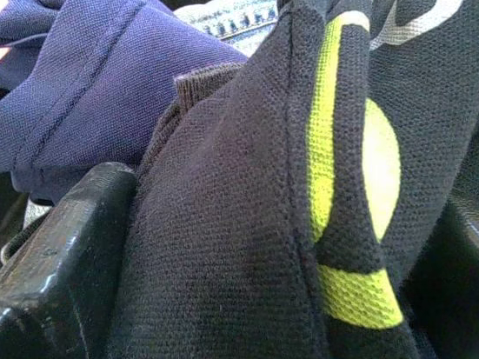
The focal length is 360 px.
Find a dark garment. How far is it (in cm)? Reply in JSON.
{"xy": [299, 169], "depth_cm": 5.7}
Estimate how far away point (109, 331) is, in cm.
7.1
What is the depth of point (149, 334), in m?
0.07
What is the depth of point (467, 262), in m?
0.06
